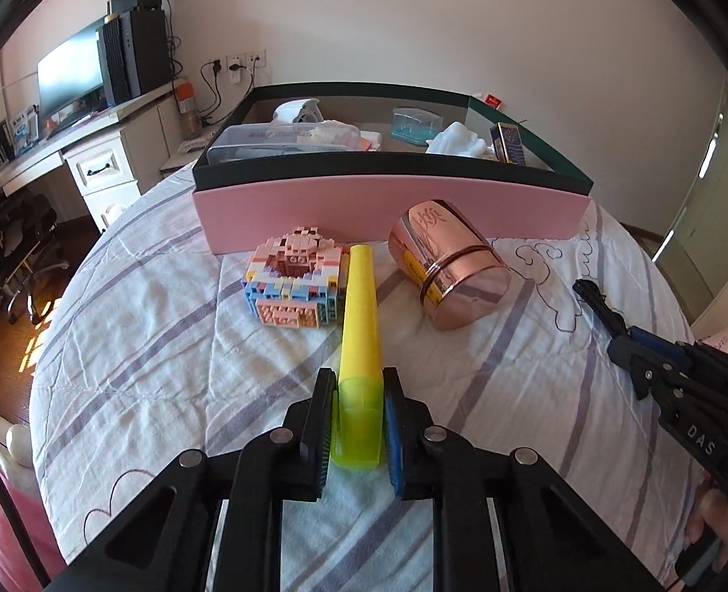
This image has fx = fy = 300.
### Give an estimate of the distance between the striped quilt at column 165, row 345 and the rose-gold tin at column 451, row 268.
about 13.8 cm

### farther from camera: the pink box at column 389, row 208 than the striped quilt at column 165, row 345? (Y/N)
Y

### i need the depth for the long yellow tube at column 359, row 315
about 12.2 cm

### As seen in the photo, which lies farther from the camera: the spot at pixel column 339, row 206 or the rose-gold tin at column 451, row 268?
the spot at pixel column 339, row 206

